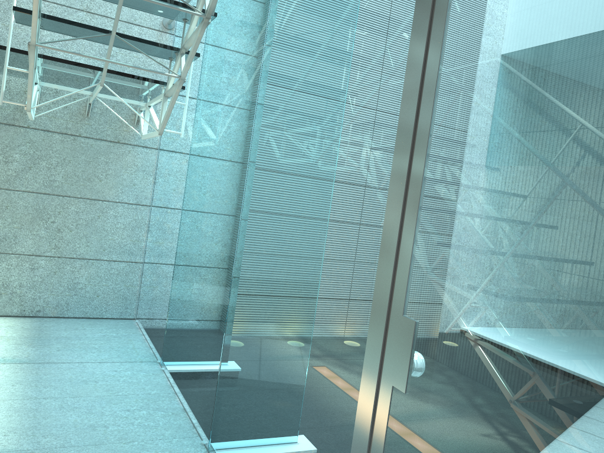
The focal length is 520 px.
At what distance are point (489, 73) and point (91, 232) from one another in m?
3.16

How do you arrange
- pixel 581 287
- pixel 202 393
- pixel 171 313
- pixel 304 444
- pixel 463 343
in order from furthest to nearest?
pixel 171 313
pixel 202 393
pixel 304 444
pixel 463 343
pixel 581 287

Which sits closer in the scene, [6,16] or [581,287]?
[581,287]

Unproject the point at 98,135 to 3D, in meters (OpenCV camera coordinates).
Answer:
(-1.36, -0.49, 3.49)

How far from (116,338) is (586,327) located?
9.88 feet

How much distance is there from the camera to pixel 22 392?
2286 millimetres

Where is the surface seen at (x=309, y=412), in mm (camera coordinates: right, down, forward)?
(20, 525, 1344)

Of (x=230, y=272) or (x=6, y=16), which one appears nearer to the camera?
(x=230, y=272)

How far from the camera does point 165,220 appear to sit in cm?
317

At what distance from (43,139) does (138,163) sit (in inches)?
23.6

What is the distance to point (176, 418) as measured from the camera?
224 centimetres

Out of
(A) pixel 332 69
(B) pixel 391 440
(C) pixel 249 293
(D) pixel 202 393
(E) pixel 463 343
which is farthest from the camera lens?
(D) pixel 202 393

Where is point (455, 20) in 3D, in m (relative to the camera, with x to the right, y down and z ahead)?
(0.30, -0.36, 1.01)

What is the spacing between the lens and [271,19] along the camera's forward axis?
1.94m

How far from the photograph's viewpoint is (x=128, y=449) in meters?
1.94

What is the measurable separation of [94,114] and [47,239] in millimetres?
878

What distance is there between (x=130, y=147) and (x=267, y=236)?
2199mm

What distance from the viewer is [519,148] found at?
84 cm

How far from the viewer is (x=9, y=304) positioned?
11.0 ft

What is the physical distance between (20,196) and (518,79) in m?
3.27

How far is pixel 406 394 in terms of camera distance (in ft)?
3.32

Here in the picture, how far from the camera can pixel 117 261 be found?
11.9 feet

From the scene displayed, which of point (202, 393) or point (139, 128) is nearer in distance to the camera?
point (202, 393)
